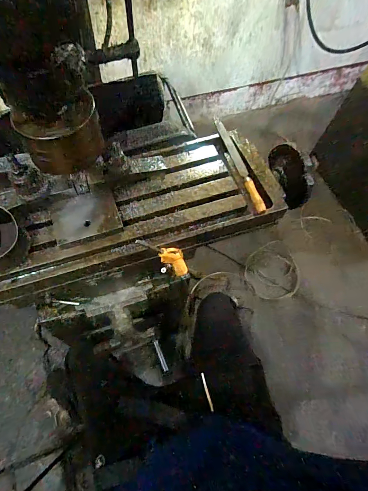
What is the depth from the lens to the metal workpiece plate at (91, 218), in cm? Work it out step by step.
Edge pixels: (52, 227), (117, 207)
Real size across the line of sight ≈ 13.4 cm
Size in the image = √((117 - 52)² + (227 - 207)²) = 68 px
Focal length ≈ 280 px
Distance from the camera = focal length · real size / size in the image = 280 · 13.4 / 68 = 55.2 cm
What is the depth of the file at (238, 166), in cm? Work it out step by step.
Edge pixels: (215, 119), (262, 212)
Real size across the line of sight ≈ 22.7 cm
Size in the image = √((262 - 215)² + (212 - 119)²) = 104 px
Distance from the camera = focal length · real size / size in the image = 280 · 22.7 / 104 = 61.1 cm
